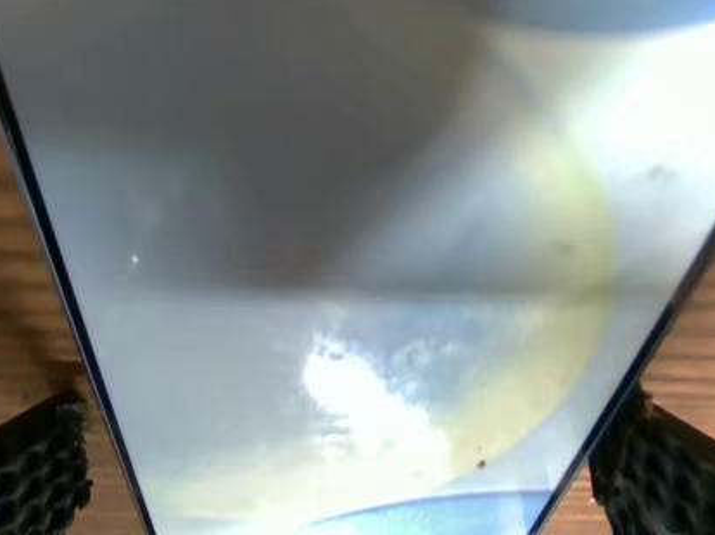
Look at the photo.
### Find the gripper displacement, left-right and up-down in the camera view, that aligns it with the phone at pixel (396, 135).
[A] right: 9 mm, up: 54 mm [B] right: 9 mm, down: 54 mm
[A]

